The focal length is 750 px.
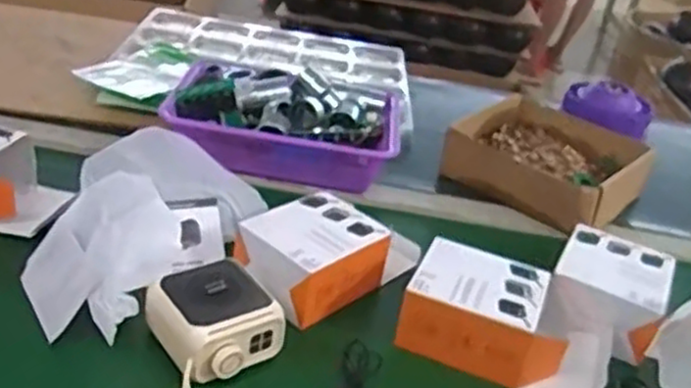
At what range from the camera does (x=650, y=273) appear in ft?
2.37

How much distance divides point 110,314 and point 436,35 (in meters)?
2.05

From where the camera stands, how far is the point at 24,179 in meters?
0.78

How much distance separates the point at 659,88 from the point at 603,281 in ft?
3.87

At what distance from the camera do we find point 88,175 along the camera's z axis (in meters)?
0.76

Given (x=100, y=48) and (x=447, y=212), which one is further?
(x=100, y=48)

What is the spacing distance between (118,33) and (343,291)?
0.71 m

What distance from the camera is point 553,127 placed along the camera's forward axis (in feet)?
3.49

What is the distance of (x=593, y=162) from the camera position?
1026 mm

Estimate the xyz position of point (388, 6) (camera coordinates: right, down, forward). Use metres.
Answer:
(0.144, -0.626, 2.497)

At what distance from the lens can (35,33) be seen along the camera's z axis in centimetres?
113.6

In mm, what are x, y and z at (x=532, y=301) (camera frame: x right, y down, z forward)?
(159, 91, 647)

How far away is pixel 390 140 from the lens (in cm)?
88.3

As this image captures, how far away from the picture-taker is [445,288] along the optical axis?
2.124 ft

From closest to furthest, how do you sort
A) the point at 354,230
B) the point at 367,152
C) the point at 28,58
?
1. the point at 354,230
2. the point at 367,152
3. the point at 28,58

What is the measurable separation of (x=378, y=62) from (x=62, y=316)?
0.82 m

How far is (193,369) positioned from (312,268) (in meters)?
0.13

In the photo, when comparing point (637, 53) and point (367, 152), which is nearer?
point (367, 152)

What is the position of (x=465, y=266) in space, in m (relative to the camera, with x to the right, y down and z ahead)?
(0.107, 0.066, 0.679)

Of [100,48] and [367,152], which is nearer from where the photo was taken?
[367,152]

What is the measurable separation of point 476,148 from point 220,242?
14.14 inches

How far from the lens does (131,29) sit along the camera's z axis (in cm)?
119.9

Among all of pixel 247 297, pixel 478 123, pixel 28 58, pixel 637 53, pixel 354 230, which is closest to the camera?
pixel 247 297
